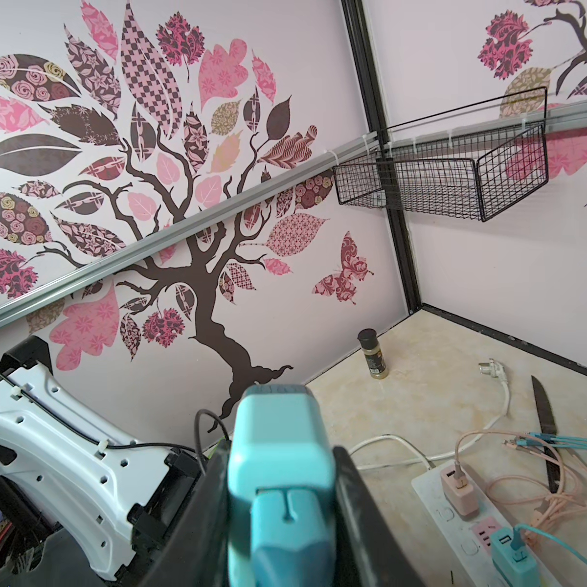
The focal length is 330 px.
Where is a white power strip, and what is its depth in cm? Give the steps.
Position in the image: (468, 532)
Endpoints: (447, 540), (497, 509)
Size in pixels = sqrt((497 - 447)^2 + (540 - 509)^2) = 59 px
Real size ≈ 7.6 cm
Depth = focal length * real size / size in pixels = 330 * 7.6 / 59 = 42.5 cm
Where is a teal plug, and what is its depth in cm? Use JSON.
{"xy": [514, 561], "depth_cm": 34.4}
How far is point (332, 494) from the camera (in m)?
0.08
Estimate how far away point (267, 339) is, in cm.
83.4
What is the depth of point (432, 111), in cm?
66.8
